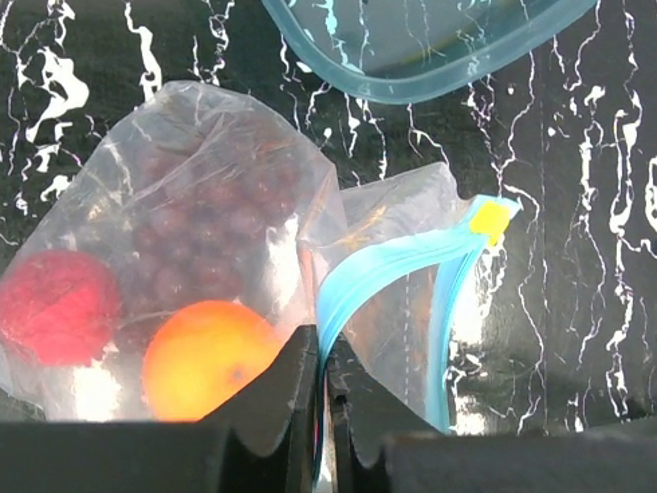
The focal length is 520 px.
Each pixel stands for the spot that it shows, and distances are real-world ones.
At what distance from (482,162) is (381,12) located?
135 mm

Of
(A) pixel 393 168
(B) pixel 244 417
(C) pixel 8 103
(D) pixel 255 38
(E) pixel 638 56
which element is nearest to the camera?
(B) pixel 244 417

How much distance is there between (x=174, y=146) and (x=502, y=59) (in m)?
0.215

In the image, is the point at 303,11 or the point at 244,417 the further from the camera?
the point at 303,11

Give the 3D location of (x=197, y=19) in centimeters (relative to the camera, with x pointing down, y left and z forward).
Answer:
(-15.1, 8.7, 35.3)

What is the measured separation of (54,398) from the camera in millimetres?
330

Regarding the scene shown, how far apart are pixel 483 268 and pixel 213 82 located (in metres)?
0.245

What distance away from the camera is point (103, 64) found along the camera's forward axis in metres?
0.339

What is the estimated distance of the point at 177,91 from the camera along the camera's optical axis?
0.350 meters

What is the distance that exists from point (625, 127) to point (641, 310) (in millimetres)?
161

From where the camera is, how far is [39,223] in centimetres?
33.0

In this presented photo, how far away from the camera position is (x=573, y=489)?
0.102 ft

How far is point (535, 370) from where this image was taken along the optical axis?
1.417ft

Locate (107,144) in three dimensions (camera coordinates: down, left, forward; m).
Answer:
(-0.066, 0.143, 0.340)

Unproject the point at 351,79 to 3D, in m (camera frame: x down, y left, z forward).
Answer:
(-0.095, -0.013, 0.302)

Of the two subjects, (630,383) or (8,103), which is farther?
(630,383)

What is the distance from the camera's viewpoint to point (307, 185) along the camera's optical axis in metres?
0.374

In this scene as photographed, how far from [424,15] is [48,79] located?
26.5cm

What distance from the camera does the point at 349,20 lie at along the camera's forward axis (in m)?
0.381

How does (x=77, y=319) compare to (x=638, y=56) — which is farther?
(x=638, y=56)

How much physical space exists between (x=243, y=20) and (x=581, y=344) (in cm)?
37.3

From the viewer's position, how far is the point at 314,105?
37.6 centimetres

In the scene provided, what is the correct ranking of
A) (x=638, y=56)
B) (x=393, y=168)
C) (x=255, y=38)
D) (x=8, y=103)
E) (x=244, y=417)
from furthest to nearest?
(x=638, y=56), (x=393, y=168), (x=255, y=38), (x=8, y=103), (x=244, y=417)
